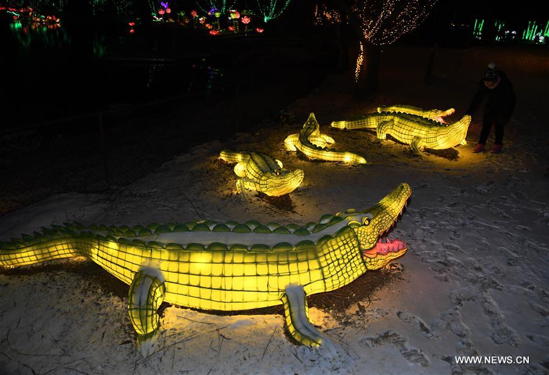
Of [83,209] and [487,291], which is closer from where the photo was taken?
[487,291]

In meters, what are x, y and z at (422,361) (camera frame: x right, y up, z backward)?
(1.19, -1.39, -2.77)

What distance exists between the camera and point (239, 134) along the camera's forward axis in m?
8.70

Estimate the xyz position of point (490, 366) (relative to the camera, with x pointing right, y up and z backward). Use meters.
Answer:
(1.71, -1.41, -2.73)

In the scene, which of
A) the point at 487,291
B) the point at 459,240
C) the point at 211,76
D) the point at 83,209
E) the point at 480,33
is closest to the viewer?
the point at 487,291

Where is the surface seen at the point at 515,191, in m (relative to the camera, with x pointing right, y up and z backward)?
(3.81, -0.06, -5.46)

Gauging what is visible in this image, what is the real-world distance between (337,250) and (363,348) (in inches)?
32.4

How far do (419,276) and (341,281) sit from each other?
1113 millimetres

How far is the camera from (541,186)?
5512 millimetres

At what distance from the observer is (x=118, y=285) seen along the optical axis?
358 cm

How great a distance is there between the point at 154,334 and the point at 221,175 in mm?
3516

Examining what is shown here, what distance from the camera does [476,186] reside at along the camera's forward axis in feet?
18.6

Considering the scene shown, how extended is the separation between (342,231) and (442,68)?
14917mm

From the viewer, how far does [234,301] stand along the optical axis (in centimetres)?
297

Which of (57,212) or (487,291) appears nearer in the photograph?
(487,291)

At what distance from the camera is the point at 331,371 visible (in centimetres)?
271

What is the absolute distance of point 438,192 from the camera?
217 inches

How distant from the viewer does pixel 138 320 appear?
2.86 metres

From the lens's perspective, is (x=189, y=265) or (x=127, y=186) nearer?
(x=189, y=265)

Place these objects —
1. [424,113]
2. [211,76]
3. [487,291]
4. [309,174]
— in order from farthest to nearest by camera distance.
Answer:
[211,76]
[424,113]
[309,174]
[487,291]

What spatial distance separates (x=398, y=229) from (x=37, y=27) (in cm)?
5836

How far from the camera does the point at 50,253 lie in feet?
11.8

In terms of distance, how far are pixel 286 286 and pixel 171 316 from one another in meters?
1.14
